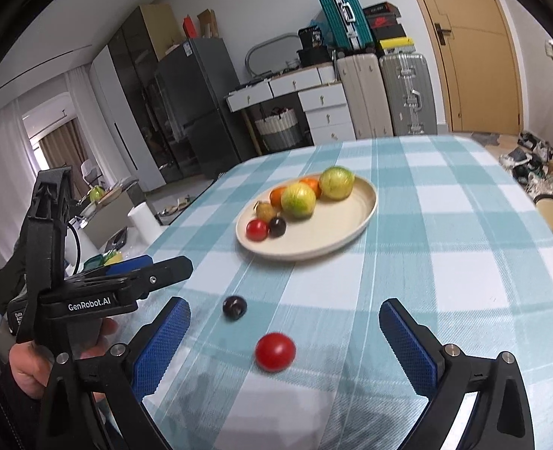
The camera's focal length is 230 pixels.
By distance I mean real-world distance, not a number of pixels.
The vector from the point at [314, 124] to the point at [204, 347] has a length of 1805mm.
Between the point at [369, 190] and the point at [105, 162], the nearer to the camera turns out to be the point at [369, 190].
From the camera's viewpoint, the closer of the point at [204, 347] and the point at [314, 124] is the point at [204, 347].
